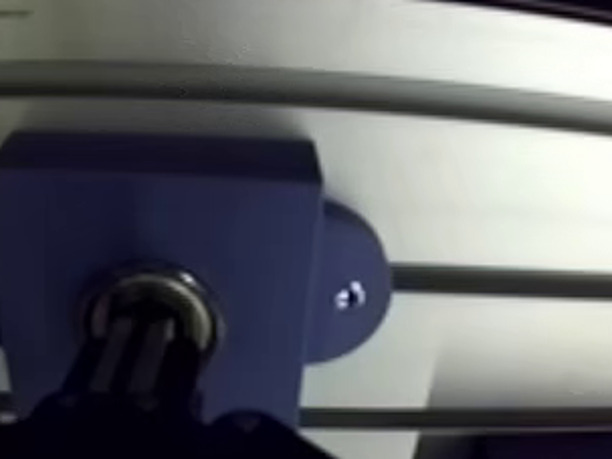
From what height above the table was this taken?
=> The camera is 17.7 centimeters above the table.
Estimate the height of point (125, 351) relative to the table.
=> Point (125, 351) is 4.7 centimeters above the table.
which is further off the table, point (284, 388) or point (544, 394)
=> Of point (284, 388) and point (544, 394), point (284, 388) is higher.
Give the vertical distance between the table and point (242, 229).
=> Measured up from the table, point (242, 229) is at 2.4 centimeters.
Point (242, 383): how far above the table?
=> Relative to the table, the height of point (242, 383) is 2.4 centimeters.
